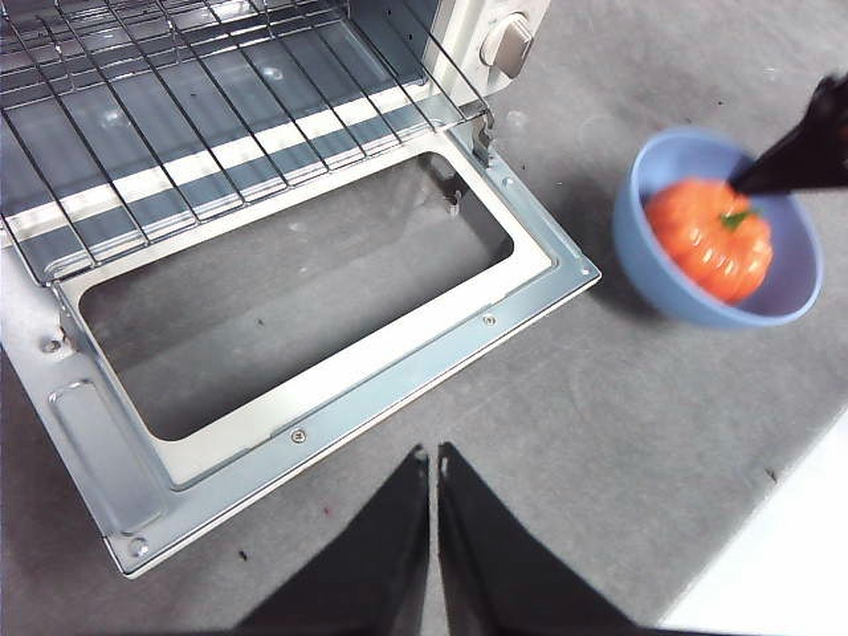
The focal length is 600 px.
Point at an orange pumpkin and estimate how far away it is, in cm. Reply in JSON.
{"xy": [705, 224], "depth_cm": 37.6}
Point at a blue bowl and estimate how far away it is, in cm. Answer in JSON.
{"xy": [681, 153], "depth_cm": 41.2}
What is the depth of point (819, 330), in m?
0.46
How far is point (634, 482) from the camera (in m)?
0.36
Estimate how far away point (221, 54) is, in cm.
39.0
